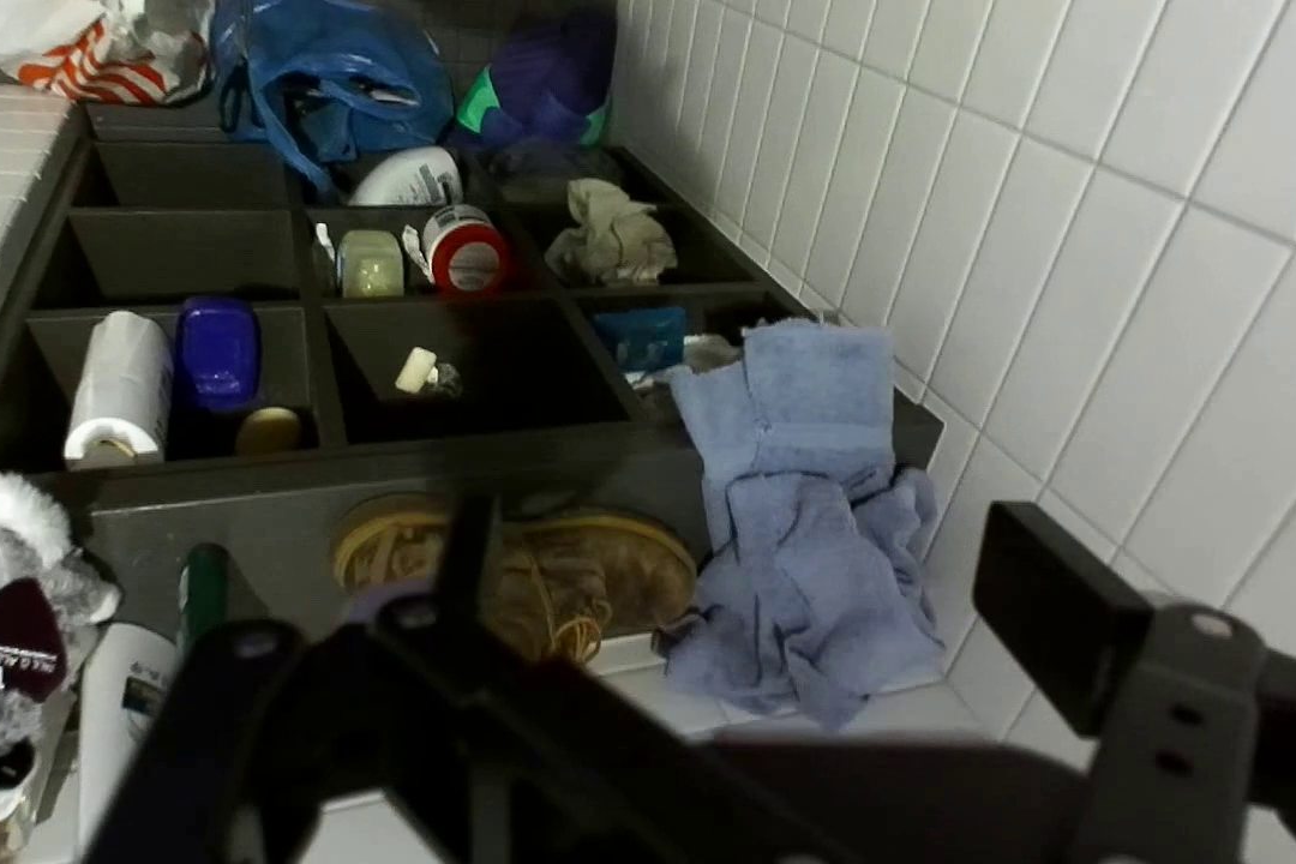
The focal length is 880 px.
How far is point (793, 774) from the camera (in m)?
0.089
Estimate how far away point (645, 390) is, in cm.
91.0
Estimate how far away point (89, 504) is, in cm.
57.0
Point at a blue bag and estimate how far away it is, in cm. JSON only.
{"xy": [331, 73], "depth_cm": 108.0}
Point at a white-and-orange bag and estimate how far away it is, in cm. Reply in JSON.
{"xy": [91, 49], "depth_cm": 105.9}
